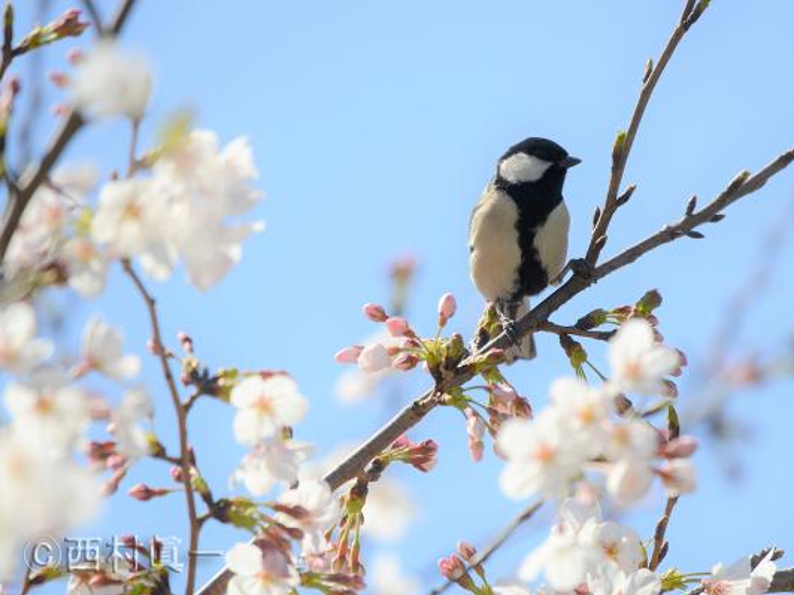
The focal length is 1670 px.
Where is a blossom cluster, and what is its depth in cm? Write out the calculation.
Location: (600, 431)
Opposite edges: (503, 491), (681, 364)
Size in pixels = √((681 − 503)² + (491 − 364)²) = 219 px
Physical size ≈ 9.2 cm
Depth = focal length × physical size ÷ size in pixels = 1670 × 9.2 ÷ 219 = 70.2 cm
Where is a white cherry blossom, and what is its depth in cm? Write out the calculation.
Location: (538, 457)
Opposite edges: (529, 495), (546, 410)
Size in pixels = √((546 − 529)² + (495 − 410)²) = 87 px
Physical size ≈ 3.6 cm
Depth = focal length × physical size ÷ size in pixels = 1670 × 3.6 ÷ 87 = 69.1 cm
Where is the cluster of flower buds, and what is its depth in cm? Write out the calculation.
Location: (406, 343)
Opposite edges: (336, 354), (460, 337)
Size in pixels = √((460 − 336)² + (354 − 337)²) = 125 px
Physical size ≈ 6.8 cm
Depth = focal length × physical size ÷ size in pixels = 1670 × 6.8 ÷ 125 = 90.8 cm
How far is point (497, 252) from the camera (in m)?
1.318
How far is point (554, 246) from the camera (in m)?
1.321
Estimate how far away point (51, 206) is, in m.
0.718
